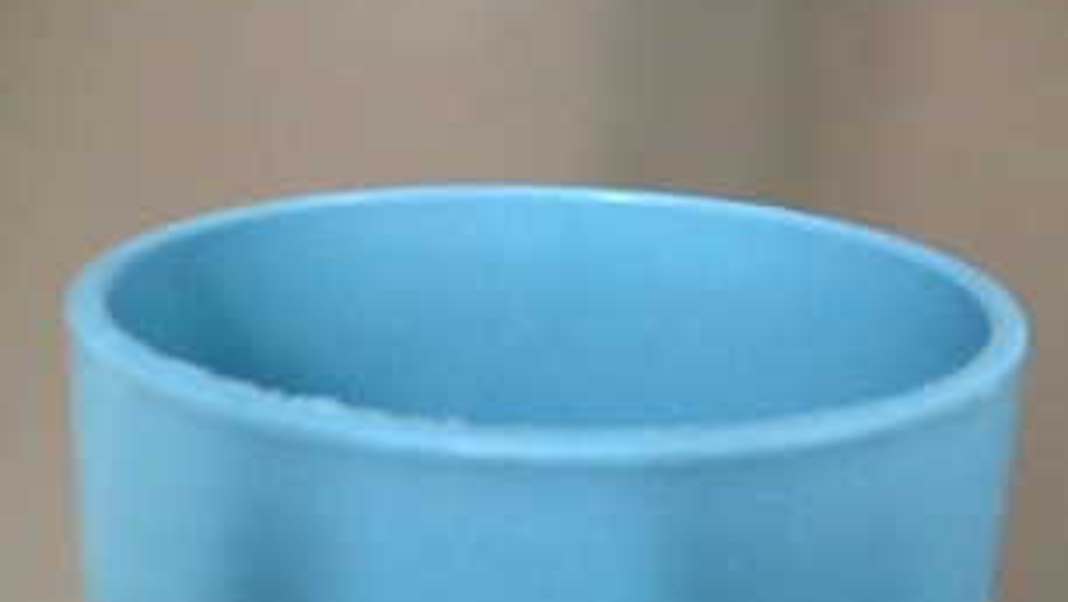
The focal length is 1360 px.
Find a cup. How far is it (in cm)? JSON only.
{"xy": [541, 533], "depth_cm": 8.1}
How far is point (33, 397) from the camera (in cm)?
51.0
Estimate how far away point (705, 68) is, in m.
0.607
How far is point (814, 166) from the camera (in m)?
0.589
